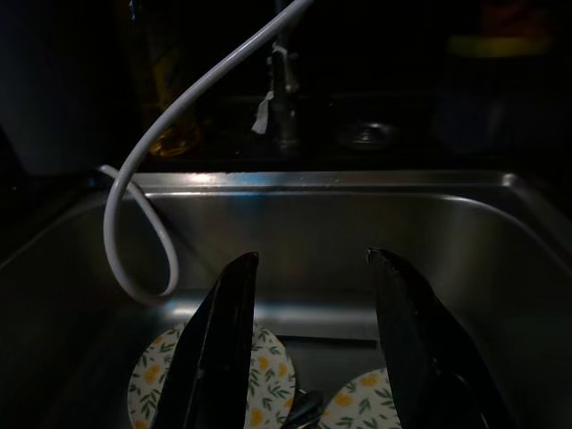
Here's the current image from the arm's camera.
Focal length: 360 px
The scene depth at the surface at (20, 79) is 36.7 cm.
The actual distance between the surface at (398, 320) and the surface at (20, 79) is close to 44.0 cm.
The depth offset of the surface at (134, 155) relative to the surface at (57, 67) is -6.5 cm.
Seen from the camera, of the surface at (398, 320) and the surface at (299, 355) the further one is the surface at (299, 355).
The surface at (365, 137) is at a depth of 43.6 cm.
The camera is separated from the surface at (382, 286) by 10.0 cm.
